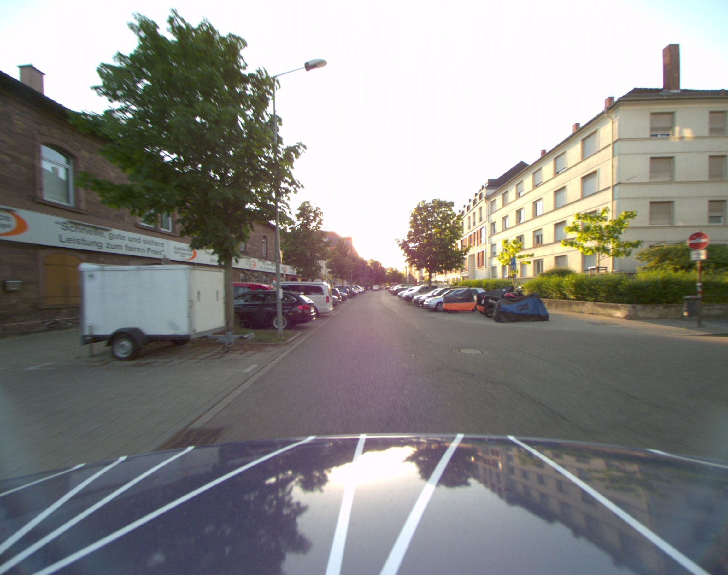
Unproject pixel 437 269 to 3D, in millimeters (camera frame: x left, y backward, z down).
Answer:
(-6023, -23468, -1472)

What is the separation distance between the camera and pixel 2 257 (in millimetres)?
8488

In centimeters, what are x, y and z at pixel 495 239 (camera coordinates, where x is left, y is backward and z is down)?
(-1782, -3925, -649)

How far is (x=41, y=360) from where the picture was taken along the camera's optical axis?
261 inches

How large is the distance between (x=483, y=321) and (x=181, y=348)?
12.0m

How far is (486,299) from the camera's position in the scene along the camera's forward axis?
13.4 m

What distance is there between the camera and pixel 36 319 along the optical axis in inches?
366

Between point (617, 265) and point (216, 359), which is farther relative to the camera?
point (617, 265)

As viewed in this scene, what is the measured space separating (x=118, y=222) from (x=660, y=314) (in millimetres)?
22446

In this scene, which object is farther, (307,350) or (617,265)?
(617,265)

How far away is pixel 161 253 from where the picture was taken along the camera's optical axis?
14371 mm

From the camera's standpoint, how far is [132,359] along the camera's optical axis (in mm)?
6036

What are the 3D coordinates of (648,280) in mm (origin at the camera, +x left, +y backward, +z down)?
(-11519, -11634, -287)

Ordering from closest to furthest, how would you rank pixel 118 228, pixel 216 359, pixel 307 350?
pixel 216 359 → pixel 307 350 → pixel 118 228

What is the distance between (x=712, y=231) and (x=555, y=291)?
14375mm

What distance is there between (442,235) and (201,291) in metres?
21.6

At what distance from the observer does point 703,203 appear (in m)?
19.7

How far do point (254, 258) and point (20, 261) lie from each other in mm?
16217

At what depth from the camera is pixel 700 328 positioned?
32.0 feet

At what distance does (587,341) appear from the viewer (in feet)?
27.5

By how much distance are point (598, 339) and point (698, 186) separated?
827 inches

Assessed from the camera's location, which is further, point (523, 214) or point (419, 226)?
point (523, 214)

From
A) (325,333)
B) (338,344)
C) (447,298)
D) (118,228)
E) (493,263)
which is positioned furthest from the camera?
(493,263)
